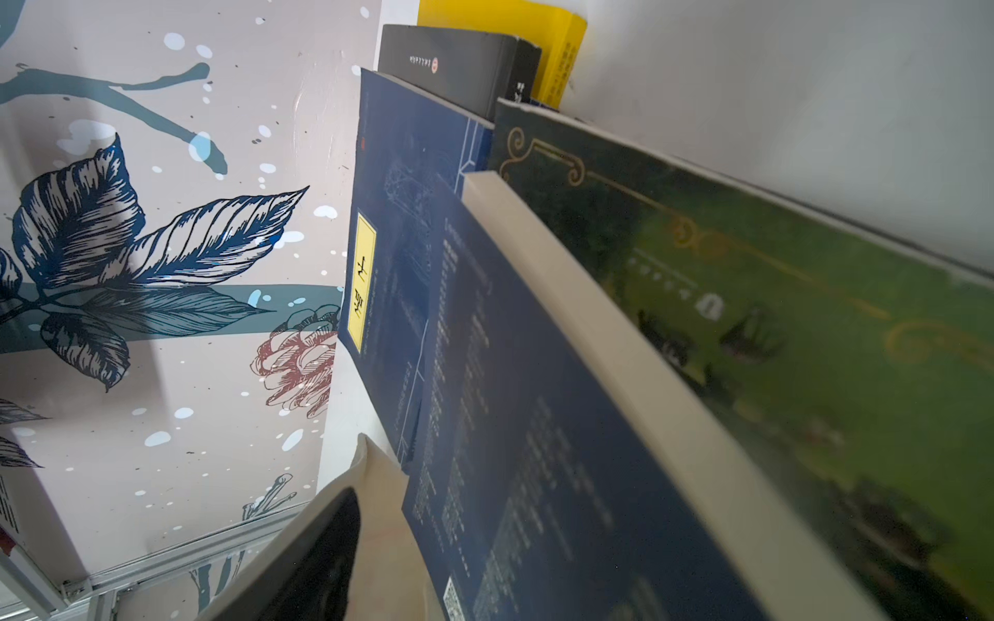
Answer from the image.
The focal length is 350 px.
Operator: One statement says the green-covered book near (826,335) is right of the image centre; another says it is left. Which should be rejected, the first or the second?
Robot: The second.
Operator: Suppose the image is rotated so its left edge becomes the top edge. Would the green-covered book near (826,335) be below or above the black book near (471,68)?
Robot: Below.
Operator: By the rule that equal-sized things look smaller with distance, which of two equal-sized objects at these positions would seem largest, the green-covered book near (826,335) or the yellow book near (550,27)?
Robot: The green-covered book.
Operator: A scan reads the image's pixels row by row starting from the top. Which does it reach first, the black book near (471,68) or the green-covered book near (826,335)?
Robot: The black book.
Operator: Suppose a leash fixed at the camera lets a toy go as far as the yellow book near (550,27) at most. Could the toy get to the green-covered book near (826,335)?
Robot: Yes.
